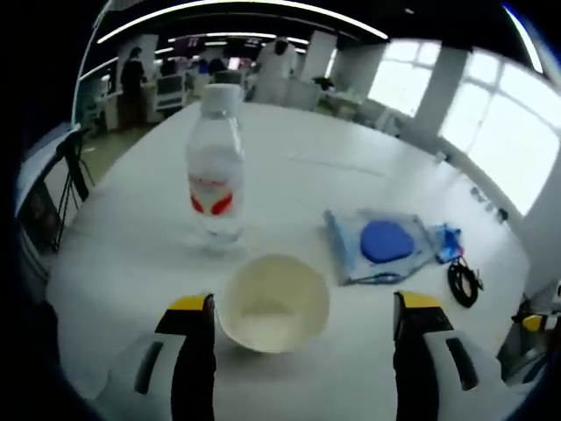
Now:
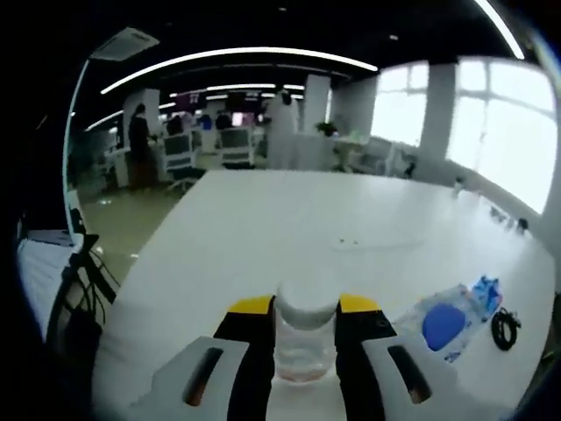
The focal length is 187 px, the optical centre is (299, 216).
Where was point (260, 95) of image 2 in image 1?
[260, 43]
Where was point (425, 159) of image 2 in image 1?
[417, 129]
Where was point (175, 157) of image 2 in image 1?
[167, 97]
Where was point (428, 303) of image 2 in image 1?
[373, 214]
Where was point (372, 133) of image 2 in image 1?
[369, 96]
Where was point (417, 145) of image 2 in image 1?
[412, 115]
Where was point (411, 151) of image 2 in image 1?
[405, 119]
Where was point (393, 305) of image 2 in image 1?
[334, 208]
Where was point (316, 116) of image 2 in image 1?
[316, 70]
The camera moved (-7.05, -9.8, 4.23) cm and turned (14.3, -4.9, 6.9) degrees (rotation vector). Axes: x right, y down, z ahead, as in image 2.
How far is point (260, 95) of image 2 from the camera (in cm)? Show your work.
Match in image 1: (260, 43)
Lens distortion: too large to triangulate
Depth ≈ 259.9 cm
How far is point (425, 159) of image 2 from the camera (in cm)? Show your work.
Match in image 1: (417, 129)
Lens distortion: too large to triangulate
Depth ≈ 247.5 cm
